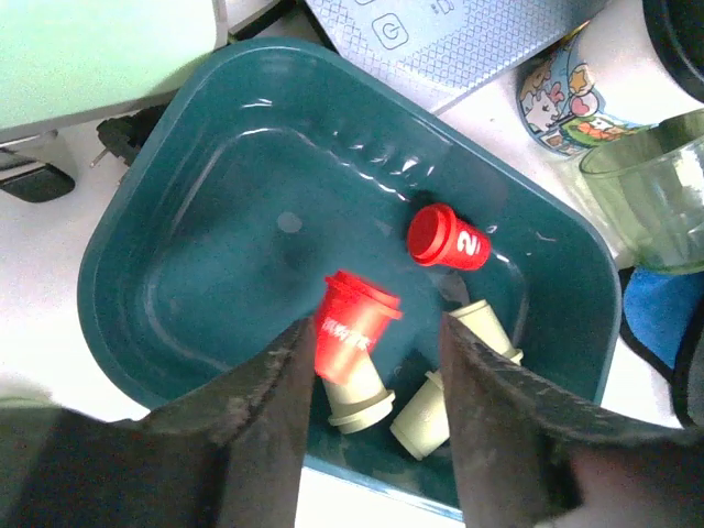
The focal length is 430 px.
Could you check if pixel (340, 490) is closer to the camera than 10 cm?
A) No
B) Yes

A)

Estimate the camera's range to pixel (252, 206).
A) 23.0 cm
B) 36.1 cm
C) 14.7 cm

A)

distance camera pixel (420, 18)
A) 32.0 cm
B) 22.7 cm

B)

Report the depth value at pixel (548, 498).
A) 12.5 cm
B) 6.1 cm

B)

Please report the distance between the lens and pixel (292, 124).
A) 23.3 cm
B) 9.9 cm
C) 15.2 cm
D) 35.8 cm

A)

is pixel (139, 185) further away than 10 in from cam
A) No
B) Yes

A)

